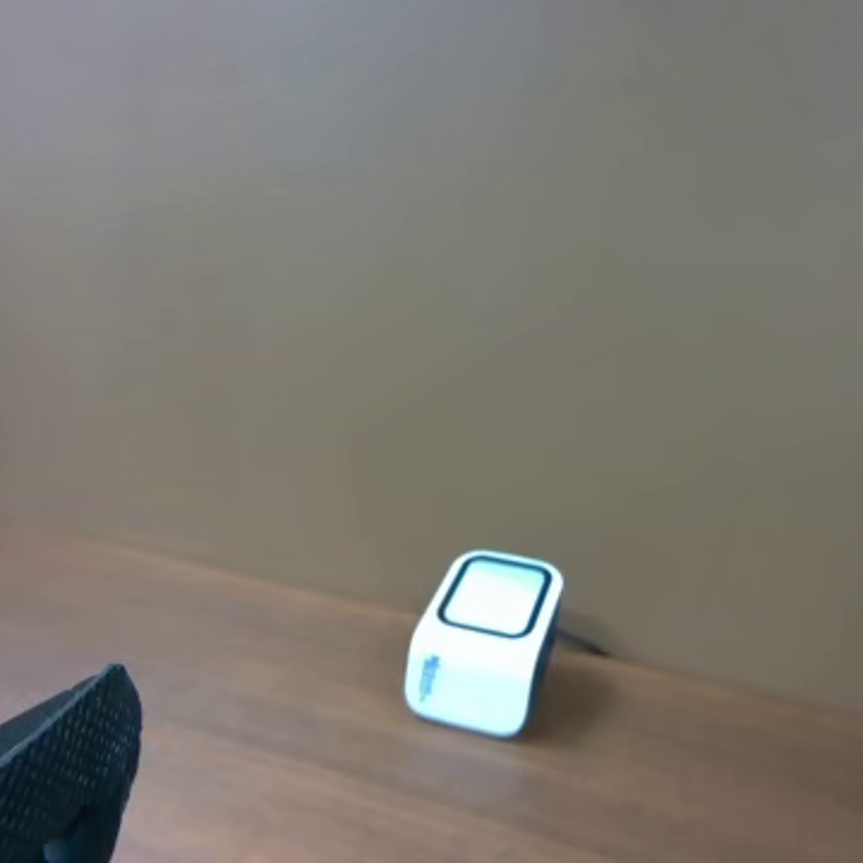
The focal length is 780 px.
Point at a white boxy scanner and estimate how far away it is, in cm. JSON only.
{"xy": [483, 638], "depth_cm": 53.4}
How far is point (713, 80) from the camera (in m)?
0.56
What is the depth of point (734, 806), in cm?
47.7
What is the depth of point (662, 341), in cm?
60.5
